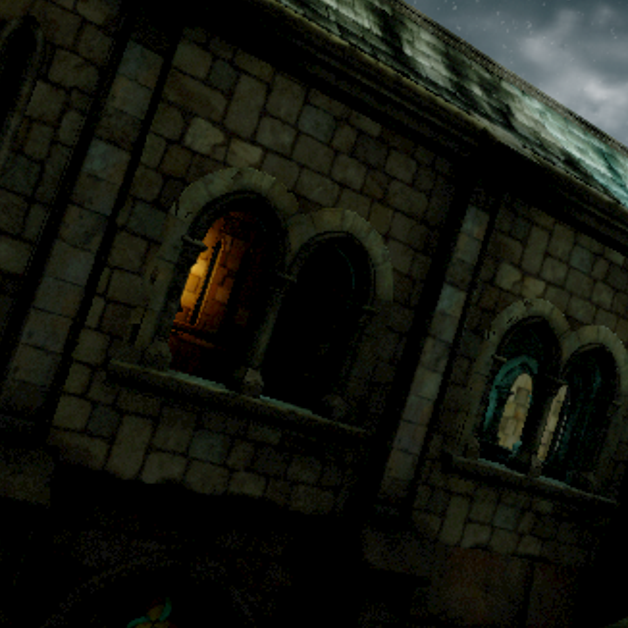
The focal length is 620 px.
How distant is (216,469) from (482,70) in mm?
6050

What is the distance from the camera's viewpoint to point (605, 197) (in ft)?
24.1

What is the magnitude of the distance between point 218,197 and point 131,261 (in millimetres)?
971

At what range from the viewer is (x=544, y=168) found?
6509mm

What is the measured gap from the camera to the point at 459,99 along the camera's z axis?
7001 mm

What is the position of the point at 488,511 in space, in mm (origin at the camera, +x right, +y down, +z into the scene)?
(2006, 2269, 7255)

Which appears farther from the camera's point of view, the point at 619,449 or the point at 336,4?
the point at 619,449

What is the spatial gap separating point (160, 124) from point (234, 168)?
742mm

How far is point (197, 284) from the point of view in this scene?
57.9ft

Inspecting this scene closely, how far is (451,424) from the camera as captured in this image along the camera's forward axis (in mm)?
6913

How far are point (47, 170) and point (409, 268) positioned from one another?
3.61 meters

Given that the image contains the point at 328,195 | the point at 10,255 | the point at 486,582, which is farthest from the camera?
the point at 486,582

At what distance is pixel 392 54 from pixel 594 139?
4077 mm

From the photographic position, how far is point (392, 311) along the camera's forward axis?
6451 mm

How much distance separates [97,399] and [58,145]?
2.16 m

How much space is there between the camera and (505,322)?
714 cm

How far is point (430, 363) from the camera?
258 inches

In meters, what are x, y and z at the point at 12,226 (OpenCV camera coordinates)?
(-2.46, -0.72, 4.93)

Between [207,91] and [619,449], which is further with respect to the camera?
[619,449]

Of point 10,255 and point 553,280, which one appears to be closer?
point 10,255

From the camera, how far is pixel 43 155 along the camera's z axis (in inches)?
196

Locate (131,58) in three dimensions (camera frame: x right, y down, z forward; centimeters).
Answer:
(-155, -217, 514)

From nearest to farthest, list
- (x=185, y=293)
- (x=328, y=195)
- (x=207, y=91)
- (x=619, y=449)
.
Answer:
1. (x=207, y=91)
2. (x=328, y=195)
3. (x=619, y=449)
4. (x=185, y=293)
